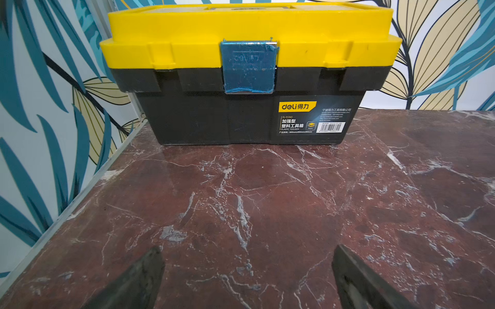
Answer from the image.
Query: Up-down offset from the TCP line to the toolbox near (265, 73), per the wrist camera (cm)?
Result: 7.5 cm up
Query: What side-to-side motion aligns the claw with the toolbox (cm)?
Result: 2.4 cm to the right
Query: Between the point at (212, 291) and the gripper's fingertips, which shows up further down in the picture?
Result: the point at (212, 291)
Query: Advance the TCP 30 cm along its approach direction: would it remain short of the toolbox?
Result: no
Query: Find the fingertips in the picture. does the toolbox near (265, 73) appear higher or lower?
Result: higher
